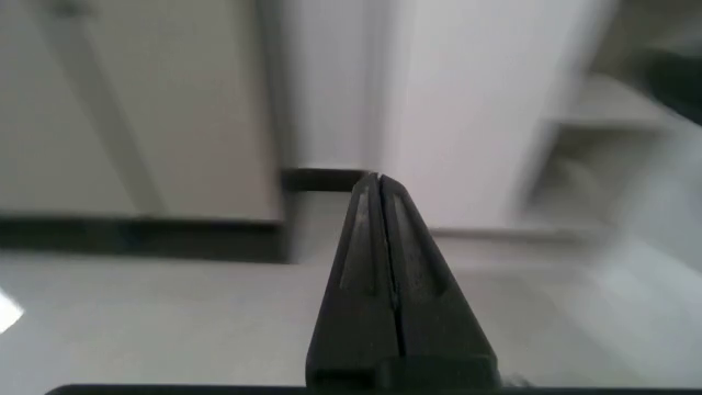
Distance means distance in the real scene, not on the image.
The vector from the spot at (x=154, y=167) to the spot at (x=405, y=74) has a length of 0.406 m.
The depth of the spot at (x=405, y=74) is 0.457 m.
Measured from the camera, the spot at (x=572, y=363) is 0.596 m away.
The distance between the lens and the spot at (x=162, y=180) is 0.574 m.
